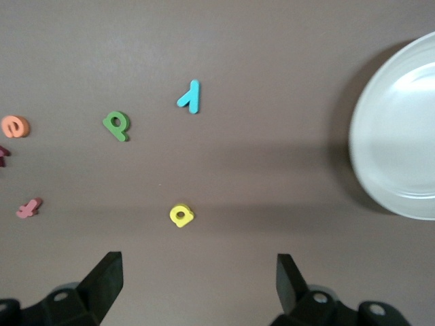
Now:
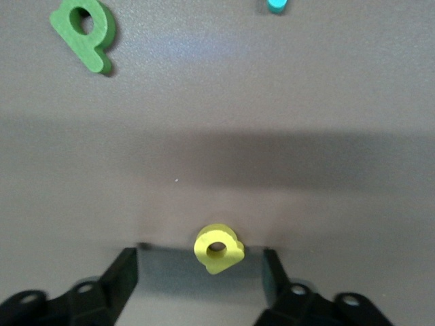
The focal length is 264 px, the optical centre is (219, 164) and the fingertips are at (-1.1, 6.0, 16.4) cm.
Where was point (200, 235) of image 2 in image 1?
[172, 208]
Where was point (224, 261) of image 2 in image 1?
[184, 220]
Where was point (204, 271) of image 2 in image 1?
[175, 225]
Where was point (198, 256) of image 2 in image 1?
[172, 219]
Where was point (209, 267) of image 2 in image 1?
[177, 224]
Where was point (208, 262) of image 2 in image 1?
[177, 221]
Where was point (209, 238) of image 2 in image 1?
[176, 210]
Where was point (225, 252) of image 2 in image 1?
[184, 216]
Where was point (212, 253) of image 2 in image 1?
[178, 217]
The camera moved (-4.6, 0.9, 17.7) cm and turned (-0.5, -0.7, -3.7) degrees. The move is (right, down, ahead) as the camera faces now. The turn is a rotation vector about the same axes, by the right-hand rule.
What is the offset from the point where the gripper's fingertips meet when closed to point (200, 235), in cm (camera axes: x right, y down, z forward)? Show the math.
Same point in image 1: (172, 208)
Lens distortion: small
Corrected for the turn = (172, 208) rotated by (0.5, 0.7, 3.7) degrees = (173, 203)
Parallax in y = 203 − 235 = -32 px
Pixels from centre = 203 − 164 = 39 px
Depth = (focal length × move down − pixels from centre × move ahead) ÷ parallax = (264 × 0.9 − 39 × 17.7) ÷ (-32) = (237.6 − 690.3) ÷ (-32) = -452.7 ÷ (-32) = 14.1 cm
Right of the camera = (x − centre x) × depth ÷ focal length = (200 − 219) × 14.1 ÷ 264 = -1.0 cm
Down from the camera = (y − centre y) × depth ÷ focal length = (235 − 164) × 14.1 ÷ 264 = 3.8 cm
Offset = (right, down, depth) − fingertips = (-1.0, 3.8, 14.1) − (-1.1, 6.0, 16.4) = (0.1, -2.2, -2.3) cm
Would closing now pinch that exact spot? no
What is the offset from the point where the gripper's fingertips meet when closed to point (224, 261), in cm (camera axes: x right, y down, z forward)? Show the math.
Same point in image 1: (184, 220)
Lens distortion: small
Corrected for the turn = (184, 220) rotated by (0.5, 0.7, 3.7) degrees = (184, 215)
Parallax in y = 215 − 261 = -46 px
Pixels from centre = 215 − 164 = 51 px
Depth = (focal length × move down − pixels from centre × move ahead) ÷ parallax = (264 × 0.9 − 51 × 17.7) ÷ (-46) = (237.6 − 902.7) ÷ (-46) = -665.1 ÷ (-46) = 14.5 cm
Right of the camera = (x − centre x) × depth ÷ focal length = (224 − 219) × 14.5 ÷ 264 = 0.3 cm
Down from the camera = (y − centre y) × depth ÷ focal length = (261 − 164) × 14.5 ÷ 264 = 5.3 cm
Offset = (right, down, depth) − fingertips = (0.3, 5.3, 14.5) − (-1.1, 6.0, 16.4) = (1.4, -0.7, -1.9) cm
Would closing now pinch that exact spot? yes
